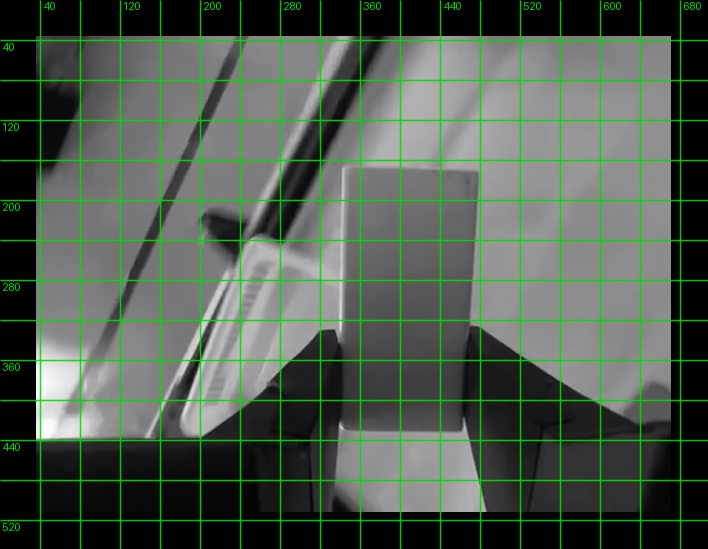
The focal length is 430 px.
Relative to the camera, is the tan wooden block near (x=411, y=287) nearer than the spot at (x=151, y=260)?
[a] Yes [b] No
a
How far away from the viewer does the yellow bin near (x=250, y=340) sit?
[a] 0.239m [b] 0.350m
b
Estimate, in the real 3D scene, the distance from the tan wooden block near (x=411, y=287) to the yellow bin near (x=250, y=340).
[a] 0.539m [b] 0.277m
b
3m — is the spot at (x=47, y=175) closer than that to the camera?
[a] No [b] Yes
b
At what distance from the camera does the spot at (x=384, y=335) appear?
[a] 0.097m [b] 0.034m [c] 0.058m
a
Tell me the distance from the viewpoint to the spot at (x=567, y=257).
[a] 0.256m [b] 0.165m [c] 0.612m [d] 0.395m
a
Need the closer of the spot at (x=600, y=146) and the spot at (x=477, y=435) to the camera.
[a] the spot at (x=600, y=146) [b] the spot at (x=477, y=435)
b
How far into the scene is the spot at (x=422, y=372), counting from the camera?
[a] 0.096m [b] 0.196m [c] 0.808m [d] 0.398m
a
